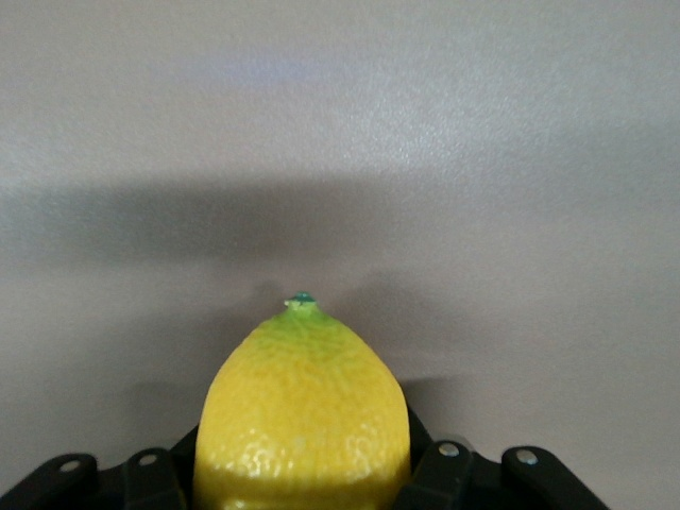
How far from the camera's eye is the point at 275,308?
0.500ft

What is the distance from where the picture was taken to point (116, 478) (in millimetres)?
109

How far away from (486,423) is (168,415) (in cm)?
12.6

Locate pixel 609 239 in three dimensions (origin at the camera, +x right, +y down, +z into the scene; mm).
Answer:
(98, -6, 150)

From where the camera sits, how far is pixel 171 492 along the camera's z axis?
0.089 m

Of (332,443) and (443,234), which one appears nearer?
(332,443)

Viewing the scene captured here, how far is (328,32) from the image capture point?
13.4 cm

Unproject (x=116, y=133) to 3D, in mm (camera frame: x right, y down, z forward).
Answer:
(-77, -42, 139)

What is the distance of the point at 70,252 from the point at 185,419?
76 millimetres

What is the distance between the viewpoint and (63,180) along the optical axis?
5.56 inches

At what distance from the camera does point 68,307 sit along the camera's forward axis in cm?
15.1

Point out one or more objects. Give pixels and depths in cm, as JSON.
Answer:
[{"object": "yellow fruit", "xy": [302, 414], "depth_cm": 9.6}]

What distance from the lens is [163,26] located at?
13.2cm

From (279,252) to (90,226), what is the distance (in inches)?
2.66

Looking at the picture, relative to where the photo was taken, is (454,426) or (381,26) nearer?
(381,26)

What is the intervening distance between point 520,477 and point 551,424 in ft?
0.256

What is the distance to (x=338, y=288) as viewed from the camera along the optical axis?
151mm
